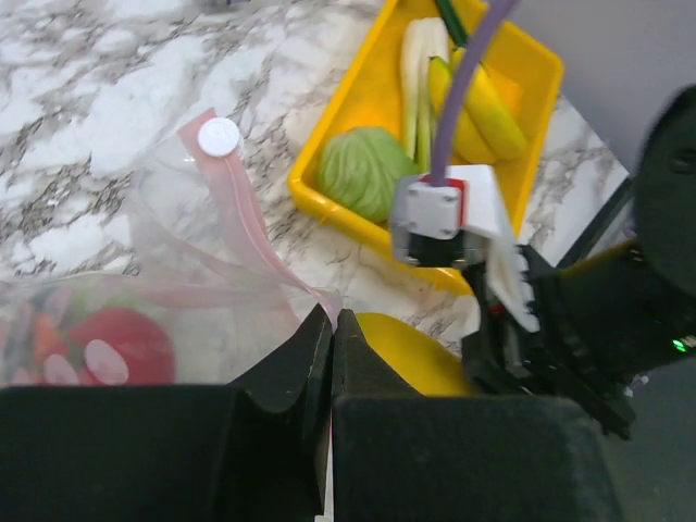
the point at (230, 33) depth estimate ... 47.9 cm
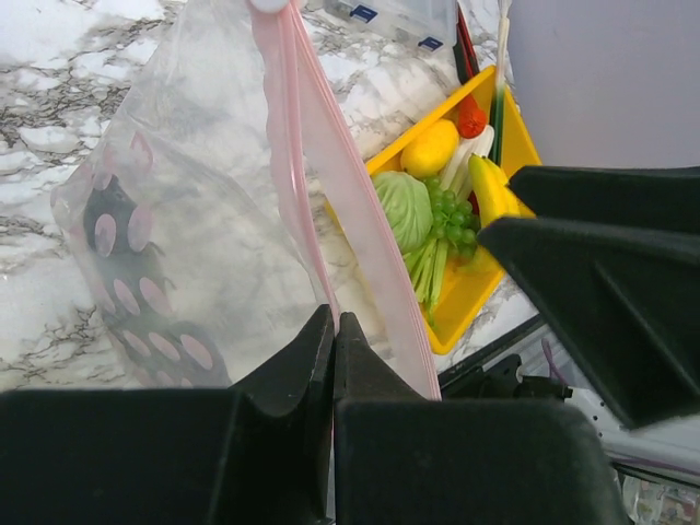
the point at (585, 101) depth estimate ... 71.6 cm
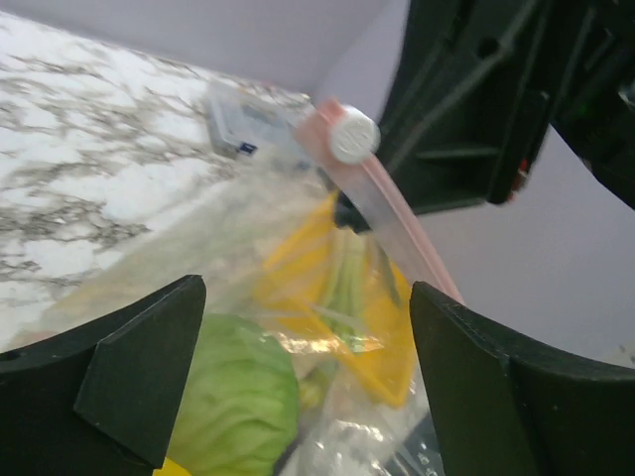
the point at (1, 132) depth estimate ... 39.2 cm
